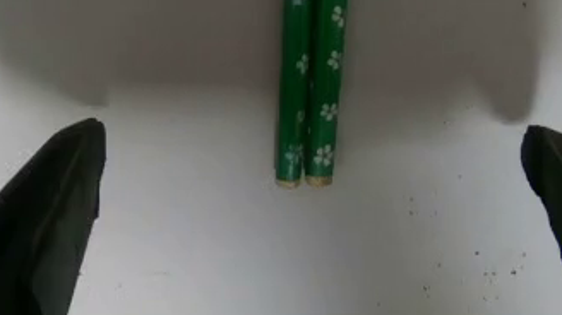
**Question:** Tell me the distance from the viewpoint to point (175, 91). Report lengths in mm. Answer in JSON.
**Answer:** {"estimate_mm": 145}

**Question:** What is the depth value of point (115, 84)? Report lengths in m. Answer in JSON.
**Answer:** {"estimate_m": 0.144}

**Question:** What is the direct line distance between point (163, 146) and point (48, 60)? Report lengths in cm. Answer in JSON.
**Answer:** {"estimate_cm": 3.6}

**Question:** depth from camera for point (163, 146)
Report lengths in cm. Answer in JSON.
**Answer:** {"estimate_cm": 15.1}

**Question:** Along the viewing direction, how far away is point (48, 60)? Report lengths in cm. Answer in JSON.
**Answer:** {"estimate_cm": 14.2}

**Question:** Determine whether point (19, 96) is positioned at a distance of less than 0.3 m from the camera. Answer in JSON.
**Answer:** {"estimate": true}

